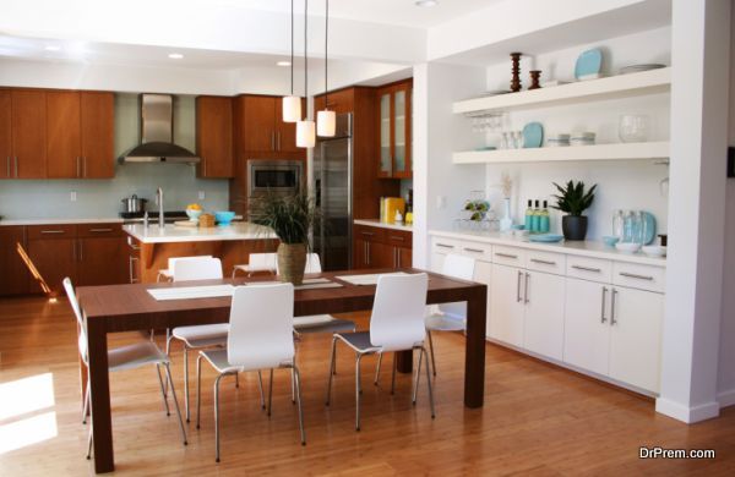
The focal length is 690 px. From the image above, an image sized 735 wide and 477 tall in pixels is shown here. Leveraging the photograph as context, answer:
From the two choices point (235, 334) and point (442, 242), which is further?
point (442, 242)

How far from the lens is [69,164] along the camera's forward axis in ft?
26.0

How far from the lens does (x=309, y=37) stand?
553 cm

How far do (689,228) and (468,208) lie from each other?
8.33 ft

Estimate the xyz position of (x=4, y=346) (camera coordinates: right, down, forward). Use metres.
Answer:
(-2.91, 0.87, 5.52)

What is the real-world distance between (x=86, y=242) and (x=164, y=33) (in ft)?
11.8

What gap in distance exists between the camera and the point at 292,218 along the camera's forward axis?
3.84m

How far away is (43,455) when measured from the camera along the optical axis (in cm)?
335

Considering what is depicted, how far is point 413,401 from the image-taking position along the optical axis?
4137mm

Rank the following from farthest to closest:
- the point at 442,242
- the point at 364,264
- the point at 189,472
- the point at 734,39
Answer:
the point at 364,264 → the point at 442,242 → the point at 734,39 → the point at 189,472

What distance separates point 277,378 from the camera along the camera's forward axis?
4.58 metres

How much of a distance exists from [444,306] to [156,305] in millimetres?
3270

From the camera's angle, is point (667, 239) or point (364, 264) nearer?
point (667, 239)

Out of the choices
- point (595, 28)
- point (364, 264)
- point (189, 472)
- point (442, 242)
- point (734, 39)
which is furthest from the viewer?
point (364, 264)

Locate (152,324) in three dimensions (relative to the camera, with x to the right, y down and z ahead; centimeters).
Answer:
(-101, 41, 324)

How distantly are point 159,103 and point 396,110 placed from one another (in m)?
3.00

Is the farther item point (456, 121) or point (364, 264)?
point (364, 264)

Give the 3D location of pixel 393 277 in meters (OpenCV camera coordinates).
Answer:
(0.14, 0.20, 3.66)

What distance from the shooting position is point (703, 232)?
3.77 metres

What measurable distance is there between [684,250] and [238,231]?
3743 millimetres

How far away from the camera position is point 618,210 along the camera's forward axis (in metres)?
5.09

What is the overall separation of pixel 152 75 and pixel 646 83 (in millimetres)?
5801

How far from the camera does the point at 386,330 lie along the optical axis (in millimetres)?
3744
